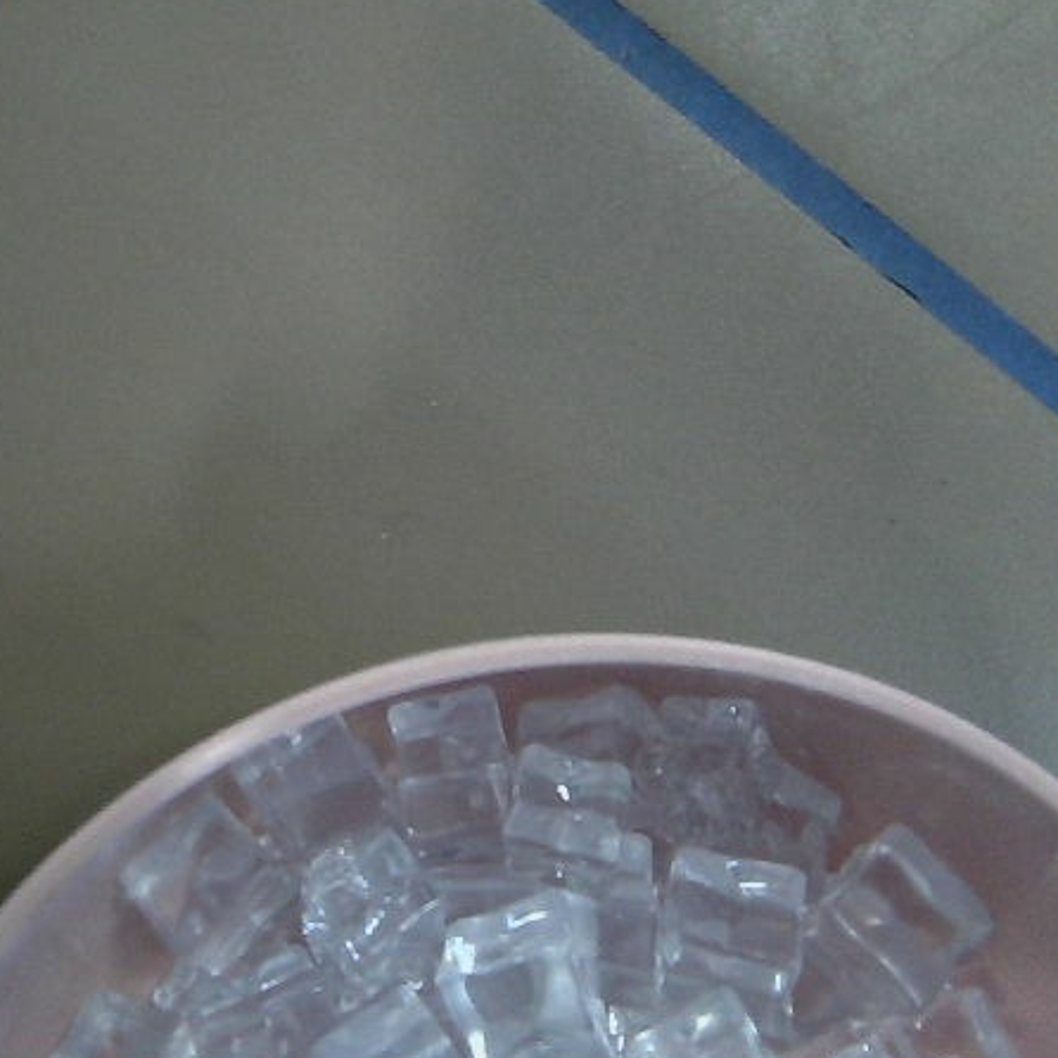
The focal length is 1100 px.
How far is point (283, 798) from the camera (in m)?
0.186
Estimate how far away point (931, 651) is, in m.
0.243
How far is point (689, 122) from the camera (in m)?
0.232
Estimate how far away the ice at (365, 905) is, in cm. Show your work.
Actual span ~ 2.5 cm
Edges: (336, 846), (403, 980)
Span in pixels = sqrt((403 - 336)**2 + (980 - 846)**2) = 150 px
Distance from the camera = focal length * actual span / span in pixels = 1100 * 2.5 / 150 = 18.3 cm
